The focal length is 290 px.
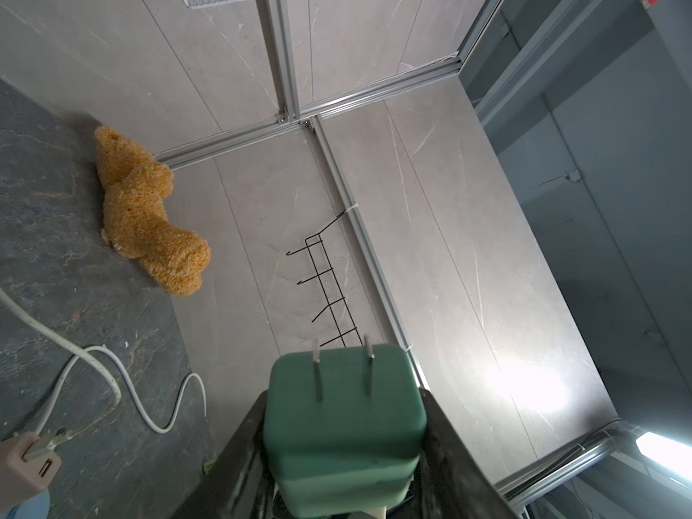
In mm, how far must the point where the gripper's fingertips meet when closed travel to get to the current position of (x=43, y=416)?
388

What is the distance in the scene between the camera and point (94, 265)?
463 millimetres

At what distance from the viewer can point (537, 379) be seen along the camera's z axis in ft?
2.481

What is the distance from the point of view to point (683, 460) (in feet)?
1.896

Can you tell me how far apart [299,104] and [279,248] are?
1.171 feet

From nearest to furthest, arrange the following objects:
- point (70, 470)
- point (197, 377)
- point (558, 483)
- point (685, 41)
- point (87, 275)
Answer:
point (70, 470), point (87, 275), point (197, 377), point (558, 483), point (685, 41)

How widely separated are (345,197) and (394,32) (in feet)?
1.209

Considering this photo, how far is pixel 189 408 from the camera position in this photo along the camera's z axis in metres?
0.590

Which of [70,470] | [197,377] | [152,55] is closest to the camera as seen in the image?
[70,470]

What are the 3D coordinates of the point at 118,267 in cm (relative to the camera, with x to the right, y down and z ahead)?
(-40.5, 1.2, 51.9)

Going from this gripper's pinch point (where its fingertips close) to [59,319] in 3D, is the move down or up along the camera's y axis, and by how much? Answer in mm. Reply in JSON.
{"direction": "down", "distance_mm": 24}

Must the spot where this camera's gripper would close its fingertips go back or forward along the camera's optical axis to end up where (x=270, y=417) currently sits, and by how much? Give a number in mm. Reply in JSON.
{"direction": "back", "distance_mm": 21}

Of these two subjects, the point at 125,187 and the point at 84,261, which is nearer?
the point at 84,261

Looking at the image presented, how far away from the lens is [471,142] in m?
0.831

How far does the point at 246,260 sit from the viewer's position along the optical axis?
2.446 feet

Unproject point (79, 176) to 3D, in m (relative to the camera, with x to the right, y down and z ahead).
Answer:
(-0.462, -0.136, 0.500)

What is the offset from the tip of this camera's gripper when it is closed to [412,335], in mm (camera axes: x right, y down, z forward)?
(170, 132, 645)

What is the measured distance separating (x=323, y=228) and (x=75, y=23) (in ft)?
1.780

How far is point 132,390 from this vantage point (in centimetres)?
44.9

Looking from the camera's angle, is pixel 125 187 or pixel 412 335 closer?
pixel 125 187

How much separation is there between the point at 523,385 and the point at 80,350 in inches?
35.43

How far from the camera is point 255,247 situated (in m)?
0.751

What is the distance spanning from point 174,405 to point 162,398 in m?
0.037

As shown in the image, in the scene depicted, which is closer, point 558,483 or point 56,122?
point 56,122

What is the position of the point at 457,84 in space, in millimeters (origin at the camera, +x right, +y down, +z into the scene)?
(338, -493, 854)

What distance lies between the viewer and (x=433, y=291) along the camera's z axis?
2.504ft

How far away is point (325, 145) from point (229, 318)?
48.4cm
